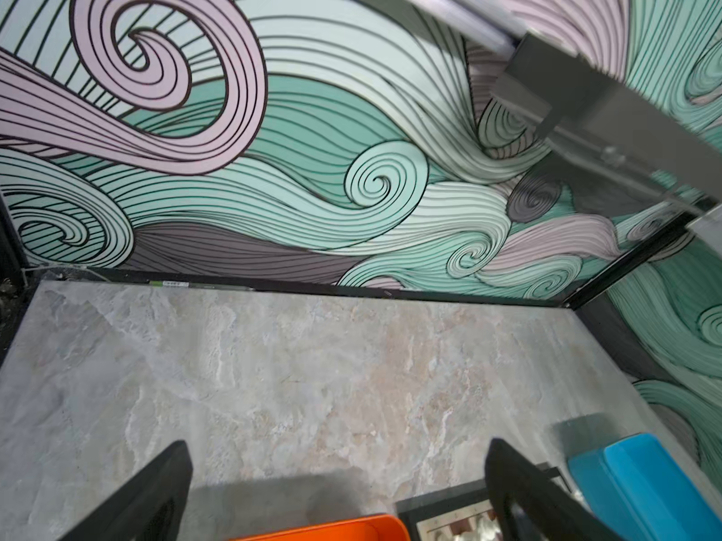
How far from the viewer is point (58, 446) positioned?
0.831 feet

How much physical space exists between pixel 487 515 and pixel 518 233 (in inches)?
18.74

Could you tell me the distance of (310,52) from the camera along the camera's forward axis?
31.1 centimetres

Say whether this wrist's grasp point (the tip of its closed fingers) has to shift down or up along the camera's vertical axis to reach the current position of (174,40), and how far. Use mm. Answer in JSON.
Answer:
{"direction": "up", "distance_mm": 247}

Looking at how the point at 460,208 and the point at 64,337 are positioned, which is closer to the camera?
the point at 64,337

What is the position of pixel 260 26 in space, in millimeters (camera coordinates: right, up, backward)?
(-95, 212, -282)

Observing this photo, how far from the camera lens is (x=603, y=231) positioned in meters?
0.744

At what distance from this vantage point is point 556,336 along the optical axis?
0.760 meters

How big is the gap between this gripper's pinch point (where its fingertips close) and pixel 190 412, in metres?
0.303

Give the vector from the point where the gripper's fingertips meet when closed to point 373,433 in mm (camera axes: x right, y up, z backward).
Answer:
(23, -148, -305)

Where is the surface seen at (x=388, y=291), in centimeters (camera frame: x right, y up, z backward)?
(5.1, -4.1, -62.0)

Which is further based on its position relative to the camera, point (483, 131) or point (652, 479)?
point (652, 479)

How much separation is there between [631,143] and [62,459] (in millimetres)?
590

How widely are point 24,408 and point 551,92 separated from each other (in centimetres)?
56.5

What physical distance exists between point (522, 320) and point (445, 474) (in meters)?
0.455

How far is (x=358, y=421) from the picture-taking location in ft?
1.307

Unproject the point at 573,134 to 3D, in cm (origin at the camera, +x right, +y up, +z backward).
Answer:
(19.2, 11.6, -29.7)

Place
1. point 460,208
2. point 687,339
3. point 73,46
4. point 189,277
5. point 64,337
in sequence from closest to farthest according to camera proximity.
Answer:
point 73,46
point 64,337
point 189,277
point 460,208
point 687,339

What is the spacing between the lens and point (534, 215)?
629mm

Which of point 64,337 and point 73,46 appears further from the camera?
point 64,337

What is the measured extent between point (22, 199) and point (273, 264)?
0.298 metres

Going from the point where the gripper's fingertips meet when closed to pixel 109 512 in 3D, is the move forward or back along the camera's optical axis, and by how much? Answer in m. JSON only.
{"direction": "back", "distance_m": 0.032}

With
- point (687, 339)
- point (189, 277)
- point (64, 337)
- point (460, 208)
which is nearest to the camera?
point (64, 337)

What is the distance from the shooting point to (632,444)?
580 mm

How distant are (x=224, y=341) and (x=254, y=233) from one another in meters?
0.149

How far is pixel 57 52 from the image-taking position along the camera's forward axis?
244 millimetres

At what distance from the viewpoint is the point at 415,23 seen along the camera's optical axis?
0.325m
